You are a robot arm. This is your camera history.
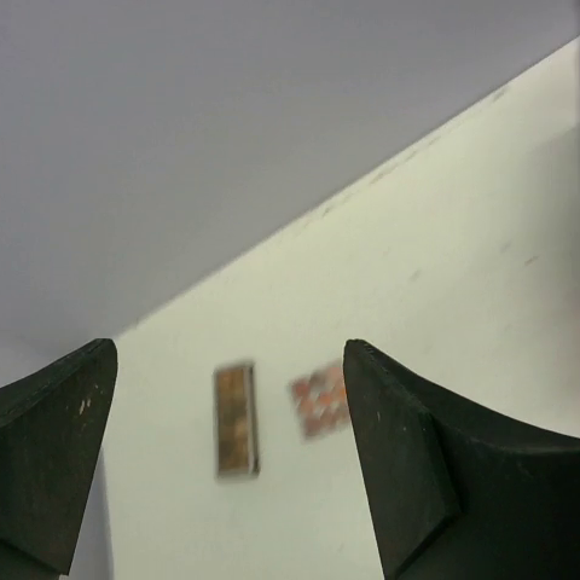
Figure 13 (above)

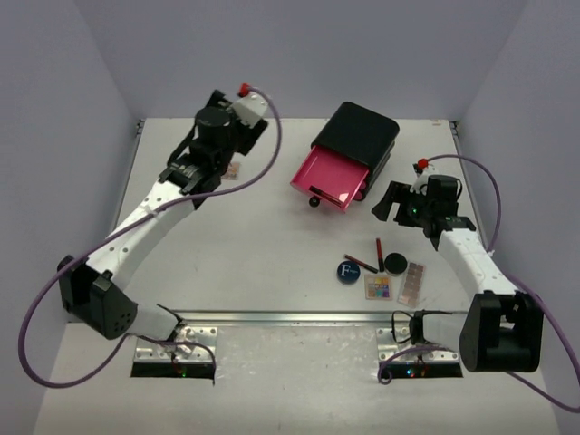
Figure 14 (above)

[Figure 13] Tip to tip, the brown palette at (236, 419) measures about 128mm.
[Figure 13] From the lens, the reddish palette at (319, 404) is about 496mm away.
